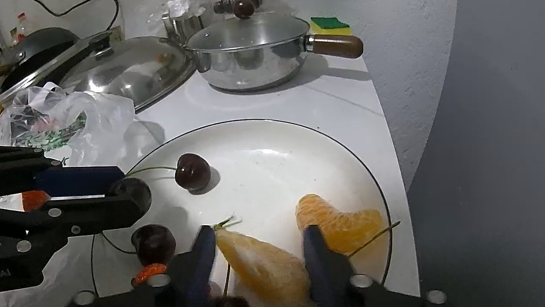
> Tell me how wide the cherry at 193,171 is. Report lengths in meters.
0.026 m, roughly.
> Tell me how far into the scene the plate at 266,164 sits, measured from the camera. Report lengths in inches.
It's about 8.1 in away.
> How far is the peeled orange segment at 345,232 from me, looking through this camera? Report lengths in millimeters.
I'd say 124 mm.
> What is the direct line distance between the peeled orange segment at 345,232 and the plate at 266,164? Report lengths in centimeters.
Looks like 9.7 cm.
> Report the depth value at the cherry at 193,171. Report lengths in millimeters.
Approximately 184 mm.
